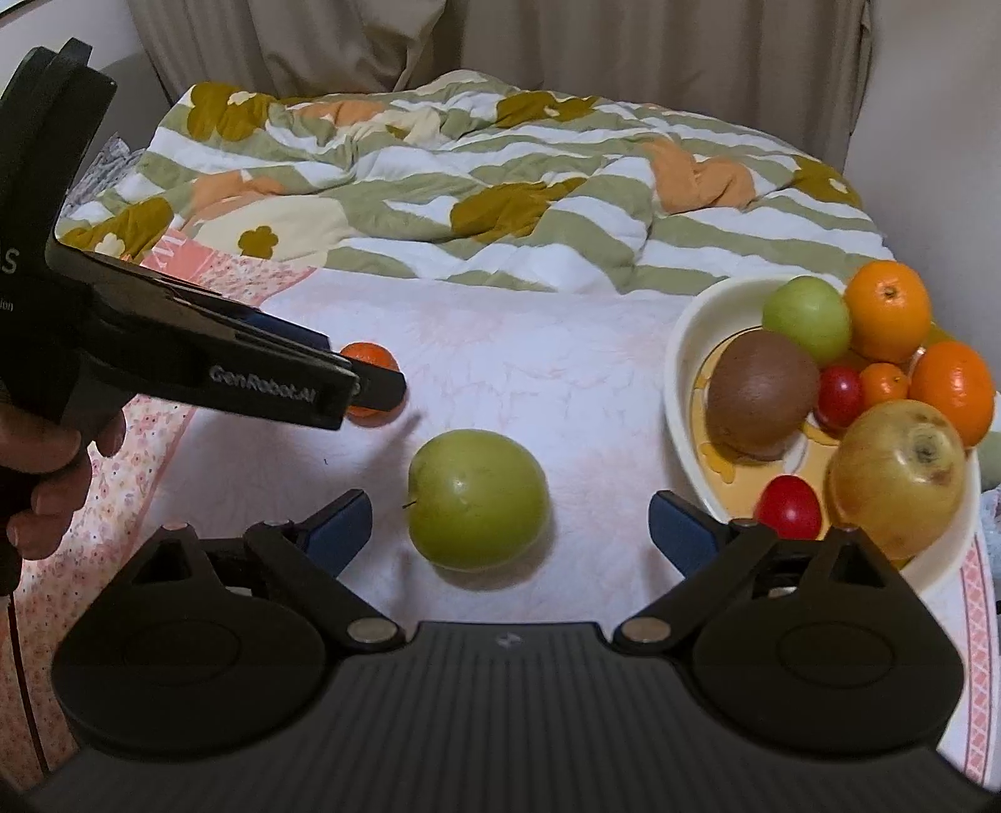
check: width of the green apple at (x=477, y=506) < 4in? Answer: yes
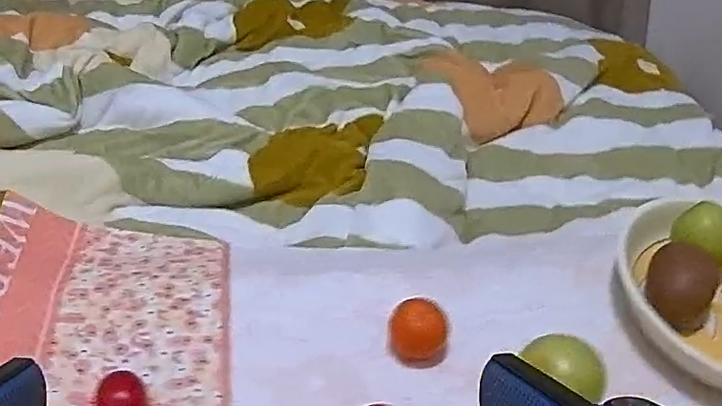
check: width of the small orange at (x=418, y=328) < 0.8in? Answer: no
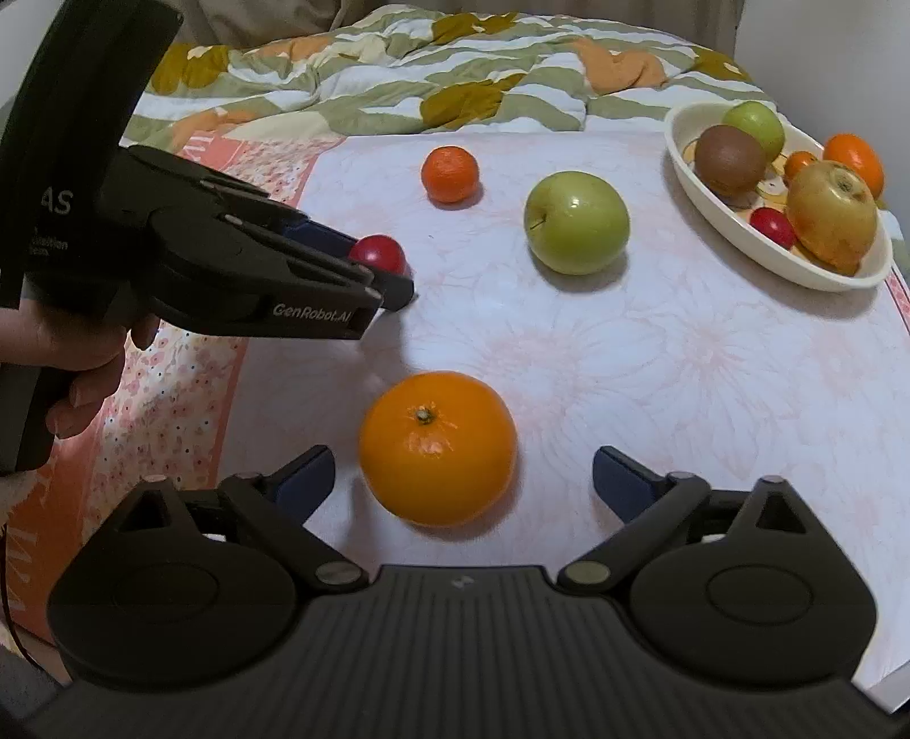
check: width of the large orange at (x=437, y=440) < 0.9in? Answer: no
